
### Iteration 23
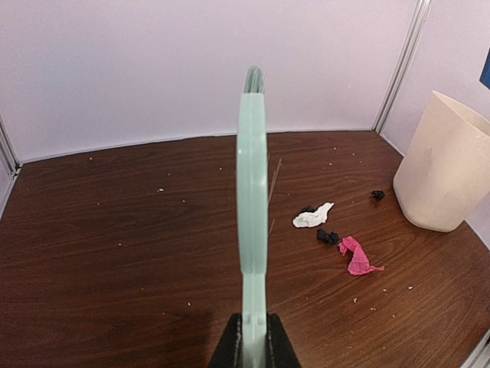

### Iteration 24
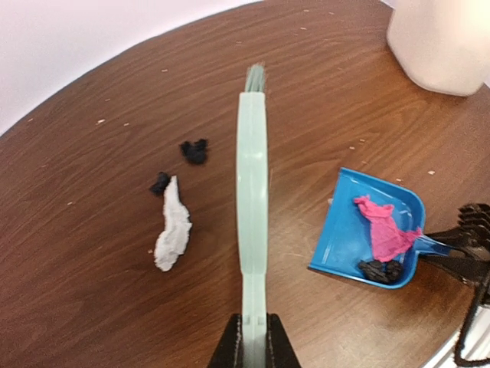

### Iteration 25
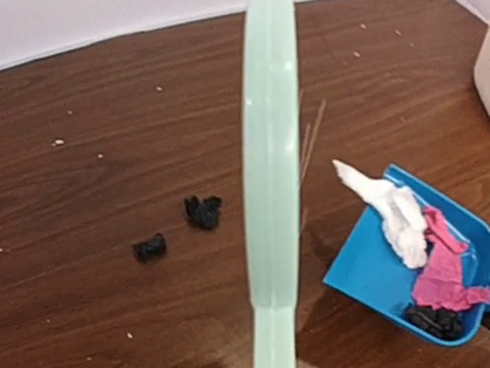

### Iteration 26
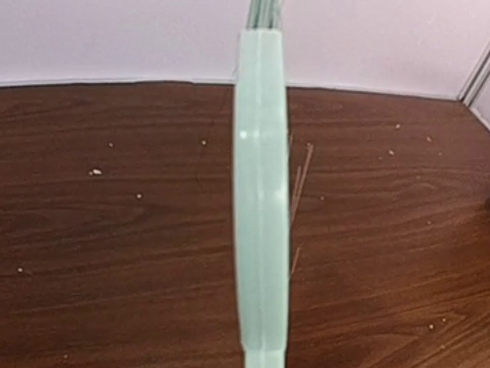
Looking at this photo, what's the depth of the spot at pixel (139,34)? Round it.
58 centimeters
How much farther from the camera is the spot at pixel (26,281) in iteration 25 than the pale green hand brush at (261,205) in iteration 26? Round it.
29 centimeters
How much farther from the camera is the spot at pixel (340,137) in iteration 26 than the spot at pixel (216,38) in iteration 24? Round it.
20 centimeters
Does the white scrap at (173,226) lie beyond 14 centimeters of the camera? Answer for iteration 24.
Yes
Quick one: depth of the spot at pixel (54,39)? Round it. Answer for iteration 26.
54 centimeters
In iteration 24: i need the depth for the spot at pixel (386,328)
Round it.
23 centimeters
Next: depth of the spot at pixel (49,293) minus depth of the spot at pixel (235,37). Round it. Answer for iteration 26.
-29 centimeters
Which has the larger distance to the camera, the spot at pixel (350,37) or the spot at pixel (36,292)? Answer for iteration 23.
The spot at pixel (350,37)
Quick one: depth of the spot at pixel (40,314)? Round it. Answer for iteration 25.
36 centimeters
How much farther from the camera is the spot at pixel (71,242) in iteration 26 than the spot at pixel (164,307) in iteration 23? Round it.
8 centimeters
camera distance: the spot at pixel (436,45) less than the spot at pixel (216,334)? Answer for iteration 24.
No
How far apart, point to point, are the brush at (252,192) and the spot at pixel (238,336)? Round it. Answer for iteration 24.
5 centimeters
